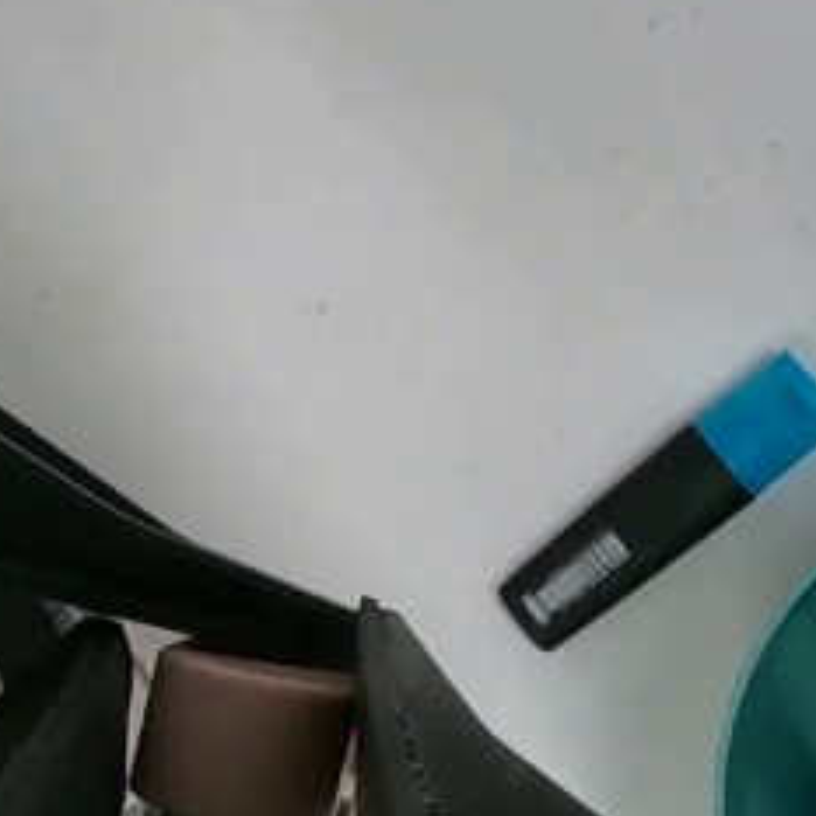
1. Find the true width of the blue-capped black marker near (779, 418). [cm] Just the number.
2.6
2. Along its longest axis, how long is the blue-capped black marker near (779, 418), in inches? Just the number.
4.1
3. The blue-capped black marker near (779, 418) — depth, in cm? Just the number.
36.7
